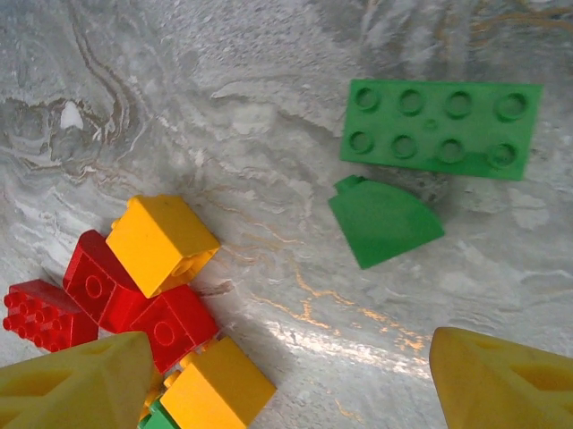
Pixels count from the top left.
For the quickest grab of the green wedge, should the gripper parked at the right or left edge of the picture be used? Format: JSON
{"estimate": "right"}

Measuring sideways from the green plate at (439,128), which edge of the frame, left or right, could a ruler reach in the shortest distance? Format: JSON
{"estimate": "right"}

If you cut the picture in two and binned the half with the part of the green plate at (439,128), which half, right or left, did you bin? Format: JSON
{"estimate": "right"}

